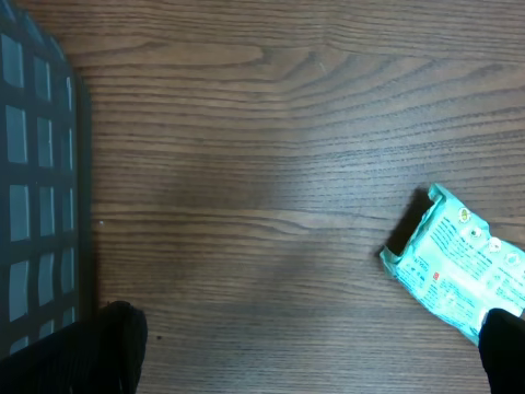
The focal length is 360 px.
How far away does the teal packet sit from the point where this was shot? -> about 25.0 cm
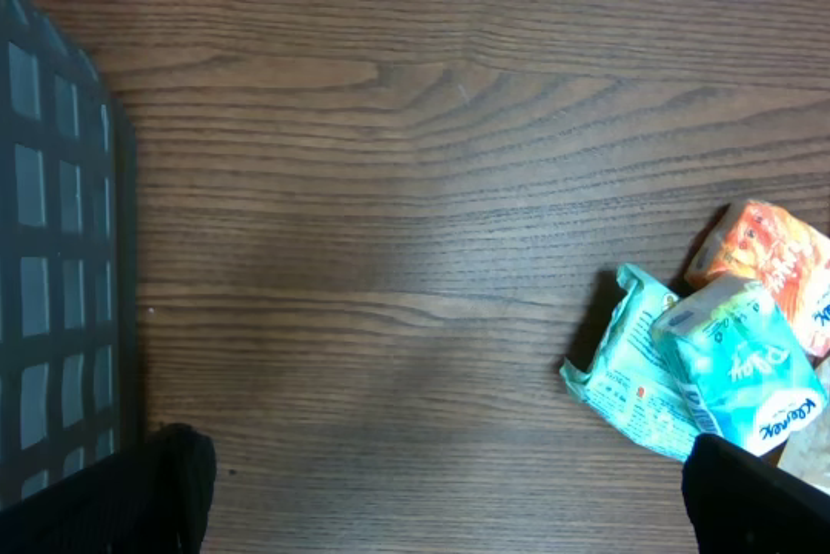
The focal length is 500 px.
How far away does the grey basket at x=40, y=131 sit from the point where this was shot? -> about 16.8 cm
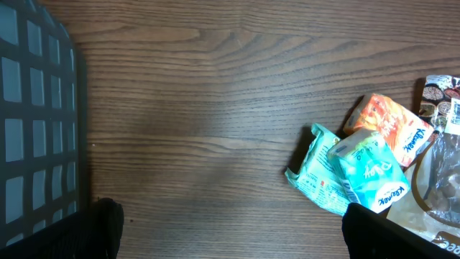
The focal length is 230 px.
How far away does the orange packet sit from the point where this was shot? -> about 25.1 cm
